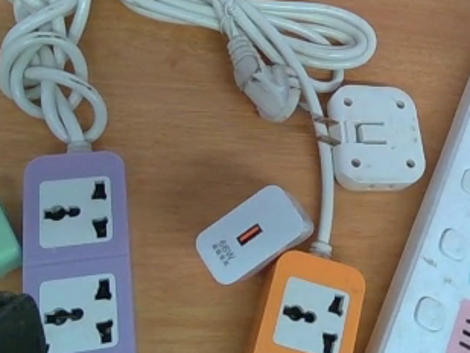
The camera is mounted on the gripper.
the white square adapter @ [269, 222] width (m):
0.030
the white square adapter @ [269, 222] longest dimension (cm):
5.2
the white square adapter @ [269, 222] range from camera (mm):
285
